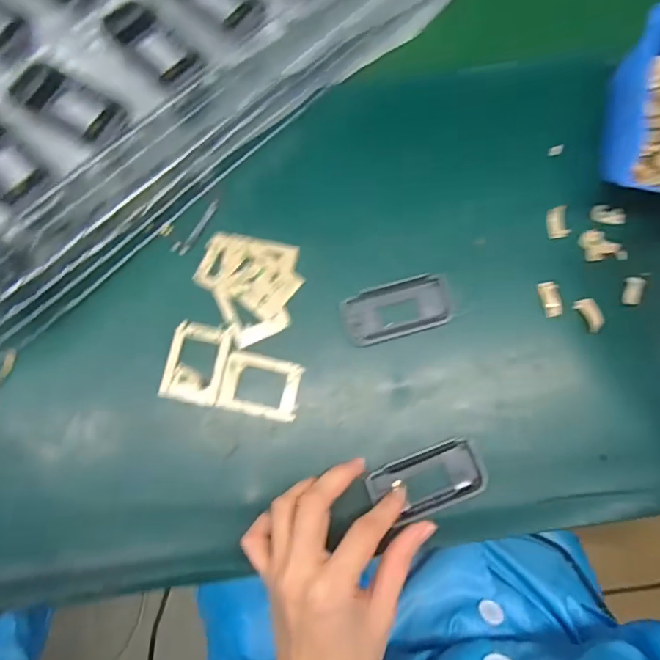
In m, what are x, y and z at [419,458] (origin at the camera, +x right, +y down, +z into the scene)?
(0.061, 0.087, 0.337)

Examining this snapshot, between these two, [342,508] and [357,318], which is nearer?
[342,508]

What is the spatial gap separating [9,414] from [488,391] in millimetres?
331

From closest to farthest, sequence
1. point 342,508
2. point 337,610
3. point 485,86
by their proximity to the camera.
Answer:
point 337,610
point 342,508
point 485,86

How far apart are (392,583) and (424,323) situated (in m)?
0.169

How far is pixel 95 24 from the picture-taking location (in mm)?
328

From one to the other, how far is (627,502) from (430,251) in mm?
222

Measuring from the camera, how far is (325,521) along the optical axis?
0.953 feet

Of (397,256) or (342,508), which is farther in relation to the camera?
(397,256)

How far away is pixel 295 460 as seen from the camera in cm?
33.8

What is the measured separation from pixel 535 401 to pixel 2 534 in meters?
0.371

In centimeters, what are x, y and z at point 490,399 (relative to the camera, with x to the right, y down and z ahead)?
(11.2, 4.9, 34.9)

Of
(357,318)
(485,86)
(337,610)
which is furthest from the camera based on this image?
(485,86)

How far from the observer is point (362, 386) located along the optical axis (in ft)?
1.147

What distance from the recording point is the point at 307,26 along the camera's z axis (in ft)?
1.156

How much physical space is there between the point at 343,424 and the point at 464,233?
17.5 cm

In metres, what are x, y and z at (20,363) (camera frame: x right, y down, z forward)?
(-0.216, 0.023, 0.348)

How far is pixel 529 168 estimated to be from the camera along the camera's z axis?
0.393m

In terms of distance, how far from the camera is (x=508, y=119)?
39.5 cm

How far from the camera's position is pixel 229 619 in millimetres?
471

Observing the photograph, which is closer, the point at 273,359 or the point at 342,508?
the point at 342,508

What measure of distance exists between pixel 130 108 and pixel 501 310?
28.3 cm

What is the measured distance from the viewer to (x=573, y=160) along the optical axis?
1.284 feet
